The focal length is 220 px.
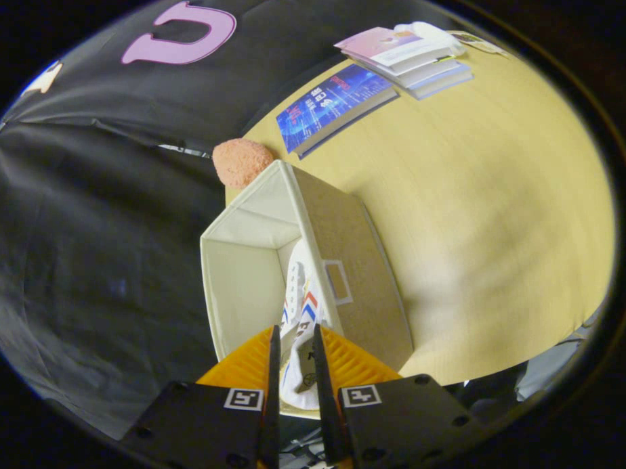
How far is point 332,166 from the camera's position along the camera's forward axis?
40.2cm

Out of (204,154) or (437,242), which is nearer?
(437,242)

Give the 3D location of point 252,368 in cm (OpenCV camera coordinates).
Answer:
(-2.8, 7.4, 8.6)

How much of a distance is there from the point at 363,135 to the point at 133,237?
2.130ft

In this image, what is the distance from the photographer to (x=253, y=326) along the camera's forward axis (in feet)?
0.998

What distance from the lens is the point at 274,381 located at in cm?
7.6

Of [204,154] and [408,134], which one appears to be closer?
[408,134]

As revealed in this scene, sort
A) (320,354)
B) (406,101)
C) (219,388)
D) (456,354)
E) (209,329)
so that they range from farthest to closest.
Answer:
(209,329)
(406,101)
(456,354)
(320,354)
(219,388)

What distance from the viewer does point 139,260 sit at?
1.572 ft

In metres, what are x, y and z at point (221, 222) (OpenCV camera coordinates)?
(-0.121, -0.019, 0.280)

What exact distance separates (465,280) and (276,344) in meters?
0.250

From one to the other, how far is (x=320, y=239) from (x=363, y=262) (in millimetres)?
72

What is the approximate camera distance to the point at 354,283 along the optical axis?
0.188m

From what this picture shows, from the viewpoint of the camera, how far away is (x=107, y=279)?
15.18 inches

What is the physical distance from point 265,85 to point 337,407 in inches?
33.10

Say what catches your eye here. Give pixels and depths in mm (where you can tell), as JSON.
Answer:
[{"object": "blue book", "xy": [335, 105], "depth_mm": 367}, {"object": "yellow table", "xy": [487, 197]}, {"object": "white shoe", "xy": [301, 313]}, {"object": "beige fabric storage box", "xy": [354, 277], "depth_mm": 192}, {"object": "fuzzy orange ball", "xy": [241, 161], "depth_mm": 446}]

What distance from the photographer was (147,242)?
1.683ft

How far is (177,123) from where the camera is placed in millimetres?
583
